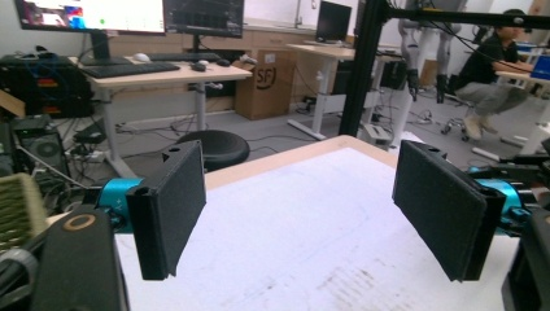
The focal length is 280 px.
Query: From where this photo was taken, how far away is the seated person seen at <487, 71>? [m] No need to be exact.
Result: 2.54 m.
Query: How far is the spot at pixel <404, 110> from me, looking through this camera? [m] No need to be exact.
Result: 2.18 m.
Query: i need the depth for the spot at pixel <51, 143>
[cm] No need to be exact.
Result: 135 cm.
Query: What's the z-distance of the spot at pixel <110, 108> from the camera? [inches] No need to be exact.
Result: 61 in.
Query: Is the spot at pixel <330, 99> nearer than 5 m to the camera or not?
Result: Yes.
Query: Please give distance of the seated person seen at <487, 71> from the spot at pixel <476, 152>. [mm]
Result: 749 mm.
